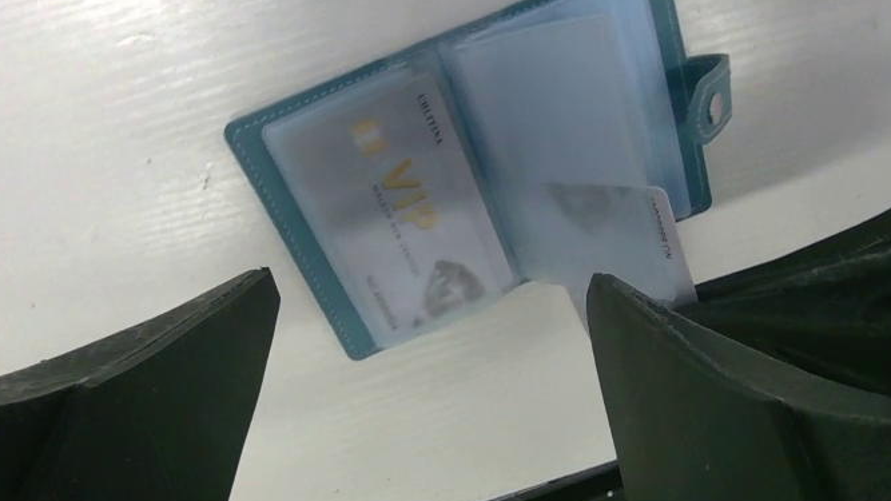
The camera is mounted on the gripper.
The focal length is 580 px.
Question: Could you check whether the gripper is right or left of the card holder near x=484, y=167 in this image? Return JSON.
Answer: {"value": "left"}

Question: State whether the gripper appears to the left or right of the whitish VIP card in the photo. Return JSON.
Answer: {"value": "right"}

